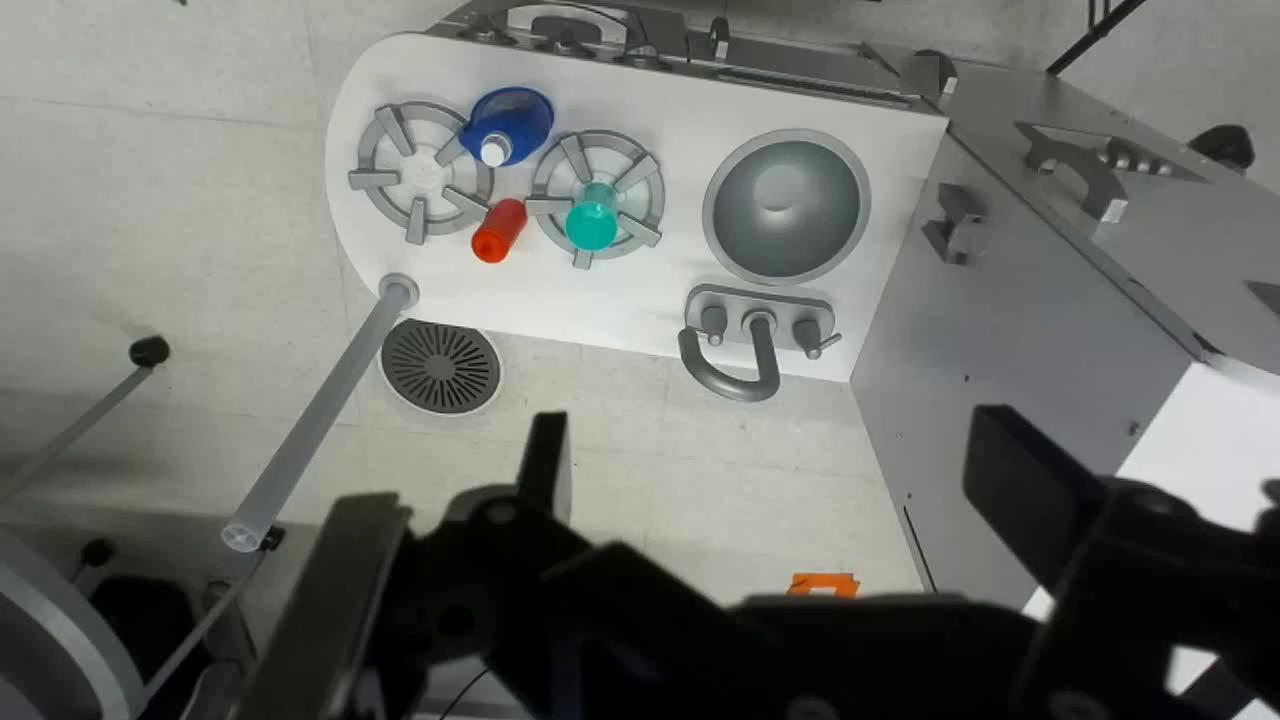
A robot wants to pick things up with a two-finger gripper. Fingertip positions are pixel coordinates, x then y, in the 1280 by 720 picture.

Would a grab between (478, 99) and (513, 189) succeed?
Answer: Yes

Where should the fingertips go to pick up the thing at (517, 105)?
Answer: [[447, 155], [550, 163]]

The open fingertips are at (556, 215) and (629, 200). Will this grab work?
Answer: Yes

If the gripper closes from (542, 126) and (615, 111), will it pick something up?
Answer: No

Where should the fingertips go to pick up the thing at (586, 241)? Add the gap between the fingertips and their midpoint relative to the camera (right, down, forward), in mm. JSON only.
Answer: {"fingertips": [[555, 212], [630, 199]], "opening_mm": 71, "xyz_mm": [-44, -143, 674]}

